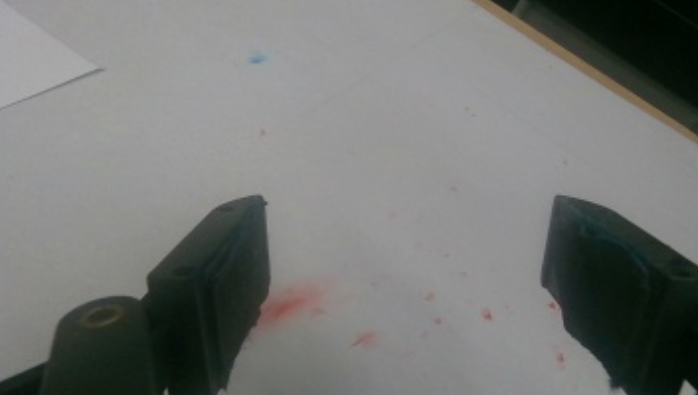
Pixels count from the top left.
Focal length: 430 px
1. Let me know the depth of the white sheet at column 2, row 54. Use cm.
The camera is 18.9 cm from the white sheet at column 2, row 54.
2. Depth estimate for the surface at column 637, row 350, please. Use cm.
Maybe 6.8 cm.
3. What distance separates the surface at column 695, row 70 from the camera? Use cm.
Close to 142.6 cm.
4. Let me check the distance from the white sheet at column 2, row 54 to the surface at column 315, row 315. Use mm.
I get 170 mm.
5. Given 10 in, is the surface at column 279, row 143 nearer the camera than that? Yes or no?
Yes
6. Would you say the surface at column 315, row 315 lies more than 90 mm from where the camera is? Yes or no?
Yes
